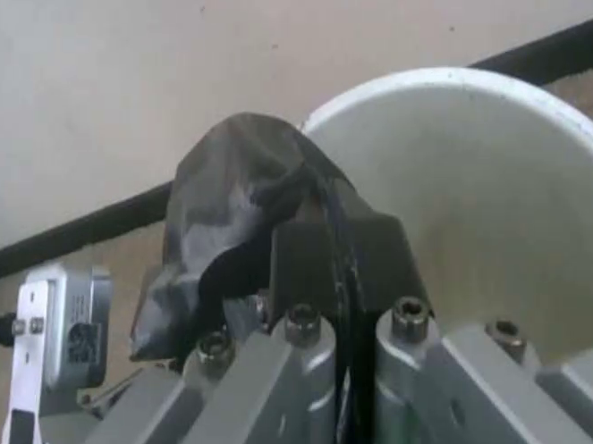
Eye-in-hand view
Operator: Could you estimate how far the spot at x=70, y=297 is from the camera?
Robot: 26.1 cm, roughly.
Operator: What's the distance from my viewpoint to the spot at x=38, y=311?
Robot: Maybe 25.6 cm.
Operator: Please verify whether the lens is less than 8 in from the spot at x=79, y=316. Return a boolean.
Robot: false
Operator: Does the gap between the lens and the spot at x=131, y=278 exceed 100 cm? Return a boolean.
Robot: false
